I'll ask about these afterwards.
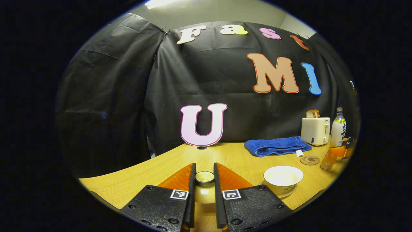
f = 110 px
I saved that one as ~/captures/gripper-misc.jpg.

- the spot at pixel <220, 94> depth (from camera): 64.9 centimeters.
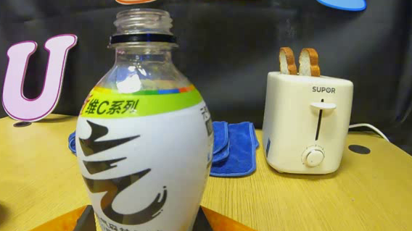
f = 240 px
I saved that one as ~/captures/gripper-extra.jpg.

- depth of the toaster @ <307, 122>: 30.8 centimeters.
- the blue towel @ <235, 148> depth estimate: 43.4 centimeters.
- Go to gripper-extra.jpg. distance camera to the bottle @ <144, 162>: 7.7 centimeters.
